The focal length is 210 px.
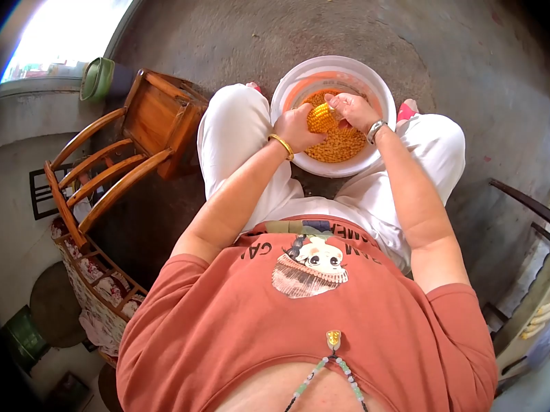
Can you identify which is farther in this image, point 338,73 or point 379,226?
point 338,73

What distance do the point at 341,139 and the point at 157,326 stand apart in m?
0.710

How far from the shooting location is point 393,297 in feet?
0.627

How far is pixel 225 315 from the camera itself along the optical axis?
0.619 feet

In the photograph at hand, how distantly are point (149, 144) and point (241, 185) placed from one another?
52.7 centimetres

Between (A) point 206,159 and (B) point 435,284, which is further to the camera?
(A) point 206,159

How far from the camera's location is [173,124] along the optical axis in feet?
1.930

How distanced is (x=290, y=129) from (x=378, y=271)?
280mm

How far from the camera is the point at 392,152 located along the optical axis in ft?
1.035

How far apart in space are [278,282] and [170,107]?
0.638m

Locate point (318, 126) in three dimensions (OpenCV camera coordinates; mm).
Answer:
(81, -155, 384)

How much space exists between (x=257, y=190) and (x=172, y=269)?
19.5 centimetres

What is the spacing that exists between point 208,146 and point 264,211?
0.174m

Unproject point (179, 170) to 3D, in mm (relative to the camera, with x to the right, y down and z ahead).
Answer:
(-339, -123, 686)

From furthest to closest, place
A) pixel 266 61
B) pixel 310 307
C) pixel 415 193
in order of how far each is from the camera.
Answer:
pixel 266 61
pixel 415 193
pixel 310 307

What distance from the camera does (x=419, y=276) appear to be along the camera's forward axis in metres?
0.253

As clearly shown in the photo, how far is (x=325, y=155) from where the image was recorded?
26.94 inches

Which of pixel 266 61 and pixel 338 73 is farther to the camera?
pixel 266 61

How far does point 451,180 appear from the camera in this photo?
29.9cm

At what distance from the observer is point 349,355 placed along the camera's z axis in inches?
5.79

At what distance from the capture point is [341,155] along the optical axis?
2.211 feet

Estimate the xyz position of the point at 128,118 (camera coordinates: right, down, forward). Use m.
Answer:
(-0.579, -0.333, 0.623)

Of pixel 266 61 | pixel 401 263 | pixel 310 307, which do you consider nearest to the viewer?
pixel 310 307
